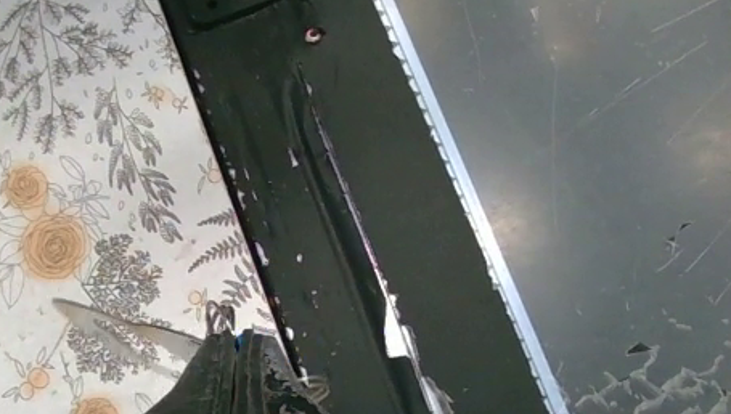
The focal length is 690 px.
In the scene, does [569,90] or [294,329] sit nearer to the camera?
[294,329]

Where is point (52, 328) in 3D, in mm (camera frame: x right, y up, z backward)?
(-181, -70, -374)

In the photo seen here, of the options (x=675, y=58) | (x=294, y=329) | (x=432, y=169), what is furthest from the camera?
(x=675, y=58)

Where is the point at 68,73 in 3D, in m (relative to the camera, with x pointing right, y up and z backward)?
(-0.184, 0.084, -0.412)

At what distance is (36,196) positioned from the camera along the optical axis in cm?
39.2

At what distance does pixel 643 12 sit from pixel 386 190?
7.41 inches

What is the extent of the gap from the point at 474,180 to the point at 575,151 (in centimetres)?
6.0

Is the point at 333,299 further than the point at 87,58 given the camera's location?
No

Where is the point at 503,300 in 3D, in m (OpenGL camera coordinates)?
(0.075, -0.053, -0.398)

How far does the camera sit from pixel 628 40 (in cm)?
44.3

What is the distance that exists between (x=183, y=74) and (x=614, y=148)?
256 mm

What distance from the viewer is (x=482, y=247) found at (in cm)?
40.4

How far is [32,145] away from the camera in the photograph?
39.9 cm

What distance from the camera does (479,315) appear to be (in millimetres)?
393

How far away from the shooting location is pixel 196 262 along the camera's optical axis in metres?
0.390

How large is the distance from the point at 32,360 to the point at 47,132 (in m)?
0.138

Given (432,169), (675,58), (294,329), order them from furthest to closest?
(675,58) > (432,169) > (294,329)

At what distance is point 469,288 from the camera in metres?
0.397

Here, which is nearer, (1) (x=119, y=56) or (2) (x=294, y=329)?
(2) (x=294, y=329)

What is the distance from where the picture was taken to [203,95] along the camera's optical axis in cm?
41.5

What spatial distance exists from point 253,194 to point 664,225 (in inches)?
9.14

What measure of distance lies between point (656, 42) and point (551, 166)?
0.099 m

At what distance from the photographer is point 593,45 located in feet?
1.446
